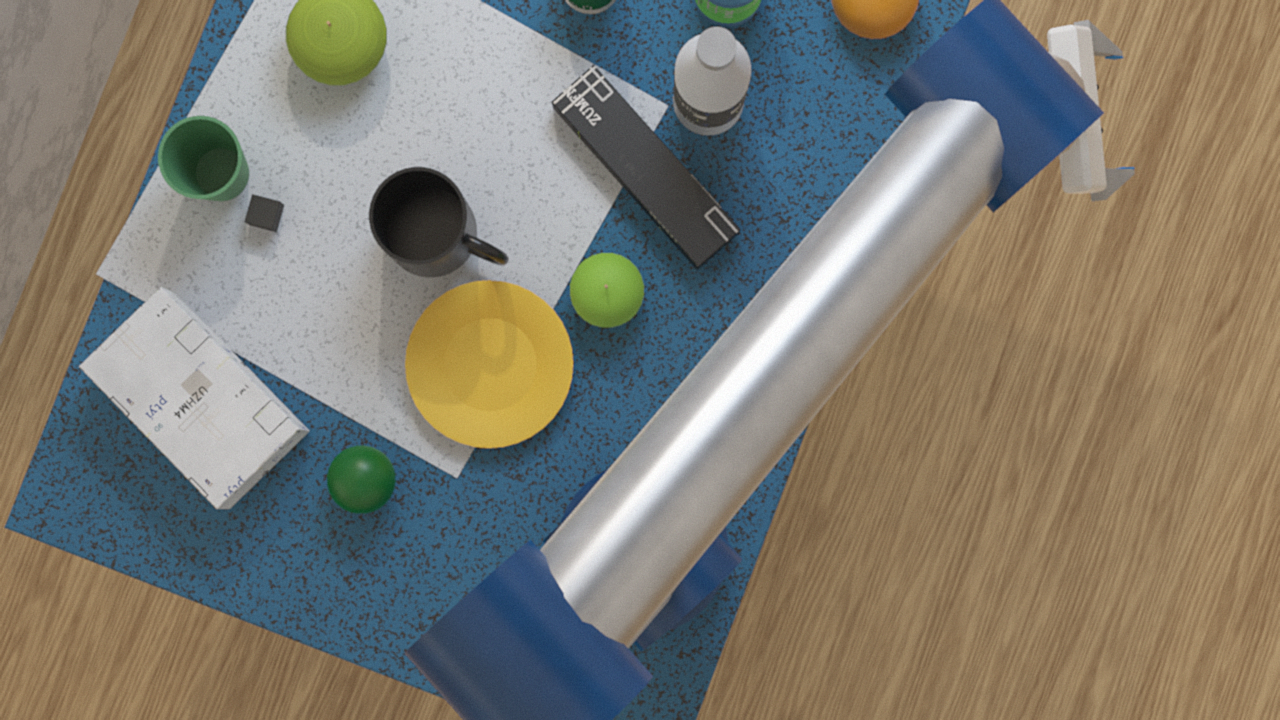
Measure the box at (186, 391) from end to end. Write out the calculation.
Actual size ~ 16.9 cm
Endpoints: (122, 324), (265, 472)
Size in pixels = sqrt((265 - 122)**2 + (472 - 324)**2) = 206 px
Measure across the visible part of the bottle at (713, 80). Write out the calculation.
Actual size ~ 5.8 cm
Endpoints: (674, 78), (748, 83)
Size in pixels = sqrt((748 - 674)**2 + (83 - 78)**2) = 74 px
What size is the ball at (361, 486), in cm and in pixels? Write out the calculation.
Actual size ~ 5.6 cm
Endpoints: (361, 445), (361, 513)
Size in pixels = 513 - 445 = 68 px
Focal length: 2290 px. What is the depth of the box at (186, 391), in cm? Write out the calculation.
Distance = focal length * actual size / size in pixels = 2290 * 16.9 / 206 = 187.9 cm
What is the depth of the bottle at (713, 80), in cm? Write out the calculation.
Distance = focal length * actual size / size in pixels = 2290 * 5.8 / 74 = 179.5 cm
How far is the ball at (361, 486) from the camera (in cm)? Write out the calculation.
Distance = focal length * actual size / size in pixels = 2290 * 5.6 / 68 = 188.6 cm
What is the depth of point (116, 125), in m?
2.71
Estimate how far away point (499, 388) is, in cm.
192.3
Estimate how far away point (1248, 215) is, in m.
2.69
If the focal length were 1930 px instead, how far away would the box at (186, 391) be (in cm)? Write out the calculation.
Distance = focal length * actual size / size in pixels = 1930 * 16.9 / 206 = 158.3 cm
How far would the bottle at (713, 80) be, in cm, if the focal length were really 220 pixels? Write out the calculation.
Distance = focal length * actual size / size in pixels = 220 * 5.8 / 74 = 17.2 cm
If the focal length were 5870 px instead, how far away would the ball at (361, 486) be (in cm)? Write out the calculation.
Distance = focal length * actual size / size in pixels = 5870 * 5.6 / 68 = 483.4 cm
